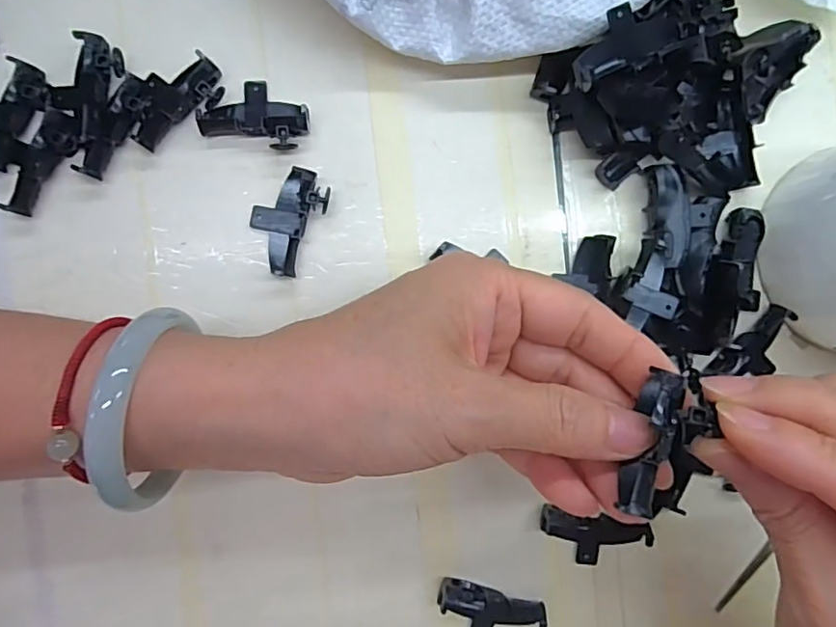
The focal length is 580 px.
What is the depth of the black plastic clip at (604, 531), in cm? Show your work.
Opposite edges: (539, 523), (653, 545)
True span ≈ 4.5 cm
Span in the image = √((653 − 539)² + (545 − 523)²) = 116 px
Depth = focal length × true span / span in the image = 580 × 4.5 / 116 = 22.5 cm
